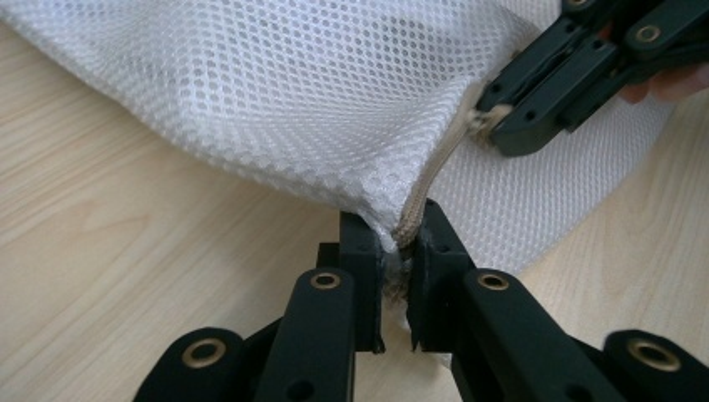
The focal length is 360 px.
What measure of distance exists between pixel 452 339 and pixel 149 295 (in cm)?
10.7

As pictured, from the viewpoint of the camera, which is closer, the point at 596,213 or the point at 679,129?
the point at 596,213

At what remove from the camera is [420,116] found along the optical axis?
99mm

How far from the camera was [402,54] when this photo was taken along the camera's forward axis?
0.553 ft

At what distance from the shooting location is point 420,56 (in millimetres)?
169

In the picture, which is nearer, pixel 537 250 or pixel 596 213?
pixel 537 250

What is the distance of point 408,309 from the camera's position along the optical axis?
87 millimetres

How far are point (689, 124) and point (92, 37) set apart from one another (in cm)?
31.9

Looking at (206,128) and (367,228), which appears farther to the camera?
(206,128)

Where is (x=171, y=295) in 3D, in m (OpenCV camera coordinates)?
(-0.066, 0.034, 0.129)

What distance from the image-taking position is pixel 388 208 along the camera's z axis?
84 mm

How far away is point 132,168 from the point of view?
0.505 feet

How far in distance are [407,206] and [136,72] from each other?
0.351 feet

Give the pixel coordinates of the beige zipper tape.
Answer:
(423, 190)

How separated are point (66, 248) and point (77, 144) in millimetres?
50

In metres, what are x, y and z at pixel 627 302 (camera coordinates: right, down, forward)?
(0.115, 0.042, 0.151)

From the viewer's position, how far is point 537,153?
164 mm

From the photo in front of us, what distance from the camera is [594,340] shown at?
0.461 feet
